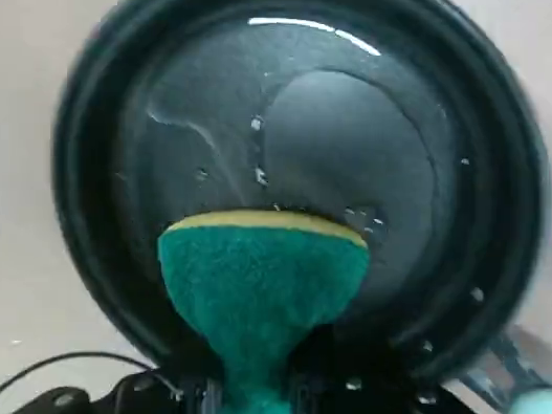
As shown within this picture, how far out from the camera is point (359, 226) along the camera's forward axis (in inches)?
6.03

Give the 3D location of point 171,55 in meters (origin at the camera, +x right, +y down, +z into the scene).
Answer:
(-0.036, -0.053, 0.143)

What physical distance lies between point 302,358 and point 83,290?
0.132 meters

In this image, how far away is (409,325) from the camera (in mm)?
157

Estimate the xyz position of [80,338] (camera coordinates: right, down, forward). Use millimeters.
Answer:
(-102, 68, 212)

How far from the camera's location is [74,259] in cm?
16.2

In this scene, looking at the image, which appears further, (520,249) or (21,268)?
(21,268)

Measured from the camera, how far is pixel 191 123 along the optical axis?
0.155 m

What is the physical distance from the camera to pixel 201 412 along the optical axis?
108 millimetres

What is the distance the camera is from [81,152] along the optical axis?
0.494 feet

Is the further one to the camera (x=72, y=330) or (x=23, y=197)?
(x=72, y=330)

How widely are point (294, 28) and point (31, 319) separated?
0.198m

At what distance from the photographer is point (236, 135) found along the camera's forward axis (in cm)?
15.3

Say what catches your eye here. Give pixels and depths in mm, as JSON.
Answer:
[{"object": "black frying pan", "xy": [348, 153], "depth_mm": 146}, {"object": "green-and-yellow sponge", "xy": [254, 280], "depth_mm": 123}]

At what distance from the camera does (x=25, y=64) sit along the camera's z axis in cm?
16.8

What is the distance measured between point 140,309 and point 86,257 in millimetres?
30

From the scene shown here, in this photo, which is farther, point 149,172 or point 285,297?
point 149,172

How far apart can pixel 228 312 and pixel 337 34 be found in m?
0.095
